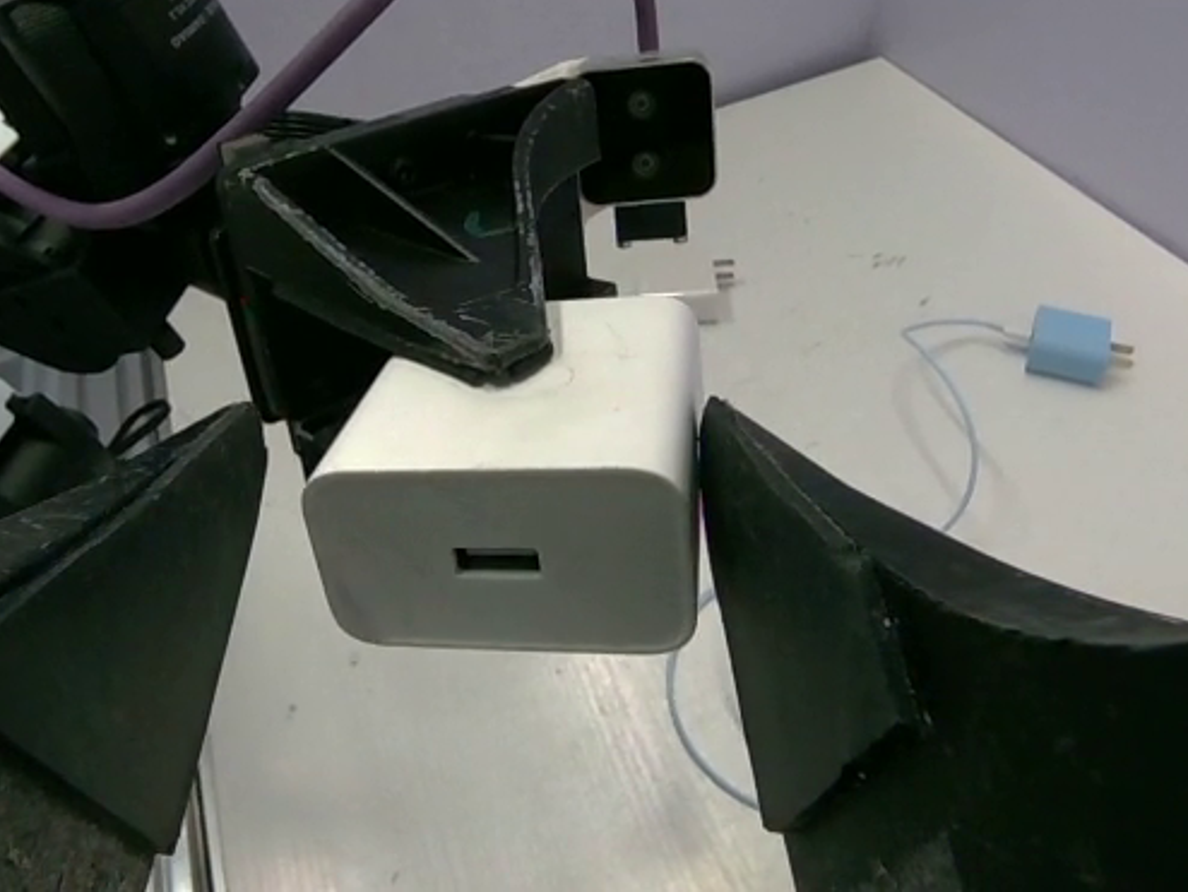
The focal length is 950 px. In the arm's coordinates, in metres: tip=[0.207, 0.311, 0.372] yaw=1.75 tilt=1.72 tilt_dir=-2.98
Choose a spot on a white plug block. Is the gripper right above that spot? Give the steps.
White plug block: at (525, 513)
Where the gripper would land: (475, 427)
Error right in the picture ~ 0.009 m
Error up in the picture ~ -0.024 m
Picture right, in the arm's axes = (cos(yaw), sin(yaw)) = (cos(1.75), sin(1.75)) = (-0.178, 0.984)
Picture up, in the arm's axes = (-sin(yaw), cos(yaw)) = (-0.984, -0.178)
Move = error right * picture right + error up * picture up = 0.009 * (-0.178, 0.984) + (-0.024) * (-0.984, -0.178) = (0.022, 0.013) m
Goal = tip + move = (0.207, 0.311) + (0.022, 0.013) = (0.229, 0.324) m
Distance to move = sqrt(0.022**2 + 0.013**2) = 0.026 m
Lined up (within 0.02 m)? 0.026 >= 0.02, so no
